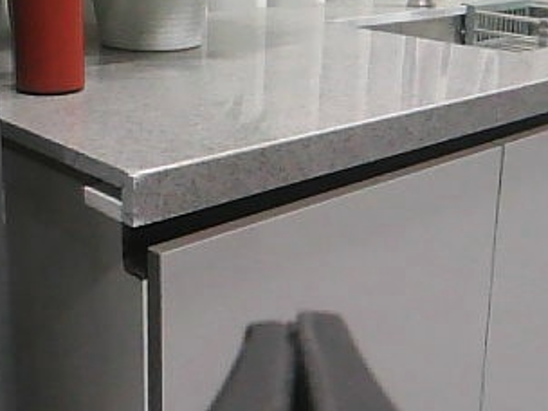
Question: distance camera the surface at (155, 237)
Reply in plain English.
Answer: The distance between the lens and the surface at (155, 237) is 0.745 m.

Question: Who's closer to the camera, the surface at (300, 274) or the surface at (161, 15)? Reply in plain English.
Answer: Comparing how far the surface at (300, 274) and the surface at (161, 15) are from the camera, the nearer is the surface at (300, 274).

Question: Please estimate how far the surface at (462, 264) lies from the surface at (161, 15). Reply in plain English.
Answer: The vector from the surface at (462, 264) to the surface at (161, 15) has a length of 0.519 m.

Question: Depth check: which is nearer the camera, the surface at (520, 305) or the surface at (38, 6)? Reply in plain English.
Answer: Between the surface at (520, 305) and the surface at (38, 6), the one that comes first in depth is the surface at (38, 6).

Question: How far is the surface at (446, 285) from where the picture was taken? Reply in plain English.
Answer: From where the picture was taken, the surface at (446, 285) is about 1.014 m away.

